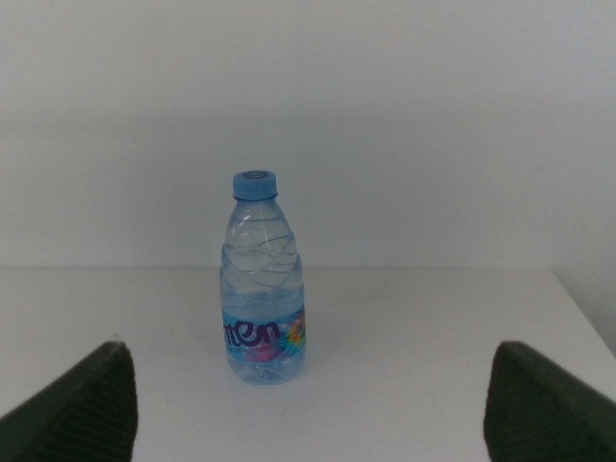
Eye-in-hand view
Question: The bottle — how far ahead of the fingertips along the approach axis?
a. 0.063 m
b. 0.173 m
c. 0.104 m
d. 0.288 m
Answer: d. 0.288 m

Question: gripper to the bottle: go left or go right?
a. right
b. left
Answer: b. left

